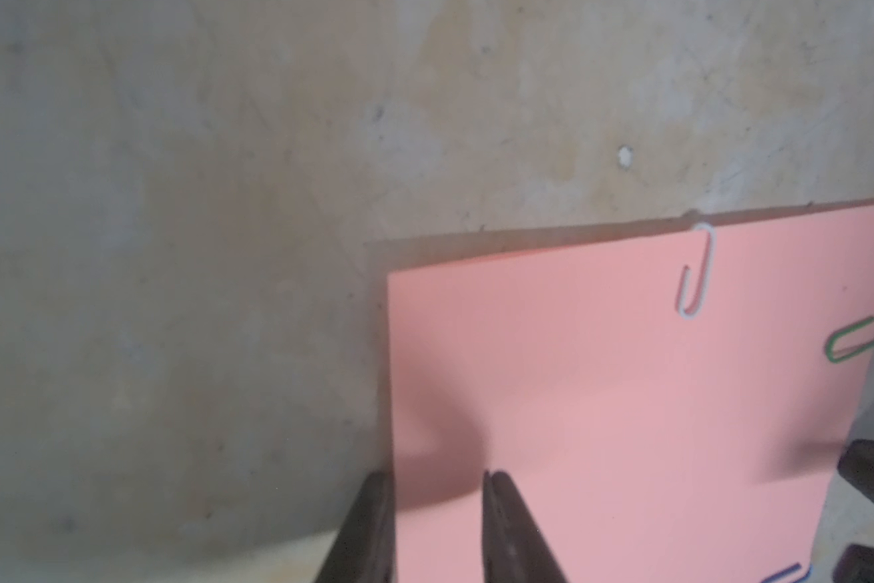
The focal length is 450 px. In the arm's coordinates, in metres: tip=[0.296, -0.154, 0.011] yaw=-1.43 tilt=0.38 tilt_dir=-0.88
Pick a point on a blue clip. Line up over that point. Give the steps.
Blue clip: at (793, 568)
Going straight down, the gripper lands at: (426, 486)
Error right in the image ≈ 0.131 m
Error up in the image ≈ -0.071 m
Image right, in the arm's axes = (cos(yaw), sin(yaw)) = (cos(-1.43), sin(-1.43)) = (0.140, -0.990)
Image up, in the arm's axes = (-sin(yaw), cos(yaw)) = (0.990, 0.140)
Move = error right × image right + error up × image up = 0.131 × (0.140, -0.990) + (-0.071) × (0.990, 0.140) = (-0.052, -0.140) m
New position = tip + move = (0.296, -0.154) + (-0.052, -0.140) = (0.244, -0.294) m
Length of the move = √((-0.052)² + (-0.140)²) = 0.149 m
Lined up to begin with (within 0.02 m)? 0.149 ≥ 0.02, so no
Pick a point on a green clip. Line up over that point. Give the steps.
Green clip: at (837, 357)
Going straight down, the gripper lands at: (426, 486)
Error right in the image ≈ 0.122 m
Error up in the image ≈ 0.007 m
Image right, in the arm's axes = (cos(yaw), sin(yaw)) = (cos(-1.43), sin(-1.43)) = (0.140, -0.990)
Image up, in the arm's axes = (-sin(yaw), cos(yaw)) = (0.990, 0.140)
Move = error right × image right + error up × image up = 0.122 × (0.140, -0.990) + 0.007 × (0.990, 0.140) = (0.024, -0.120) m
New position = tip + move = (0.296, -0.154) + (0.024, -0.120) = (0.320, -0.274) m
Length of the move = √(0.024² + (-0.120)²) = 0.122 m
Lined up to begin with (within 0.02 m)? 0.122 ≥ 0.02, so no
